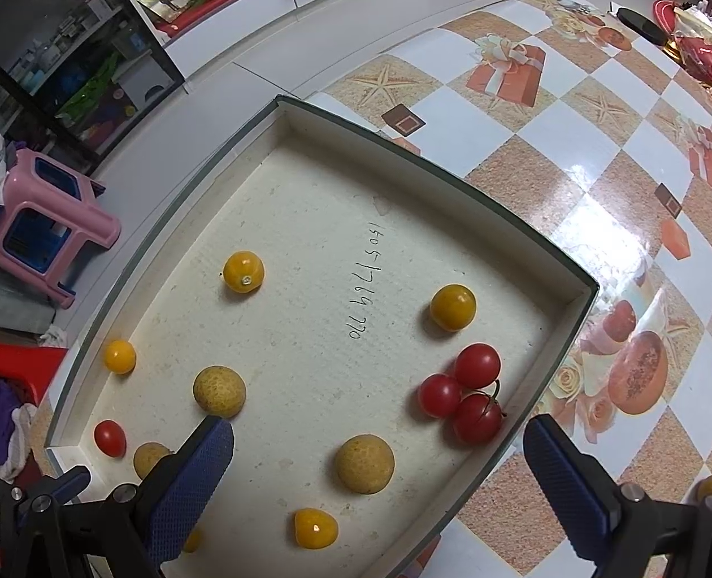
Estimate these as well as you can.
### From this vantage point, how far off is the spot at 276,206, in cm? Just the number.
20.3

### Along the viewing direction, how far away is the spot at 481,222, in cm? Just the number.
16.7

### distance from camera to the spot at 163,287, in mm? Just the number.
202

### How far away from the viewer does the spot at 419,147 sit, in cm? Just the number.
20.8

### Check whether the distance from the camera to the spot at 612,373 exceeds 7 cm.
Yes

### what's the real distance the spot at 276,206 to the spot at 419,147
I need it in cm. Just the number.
9.7

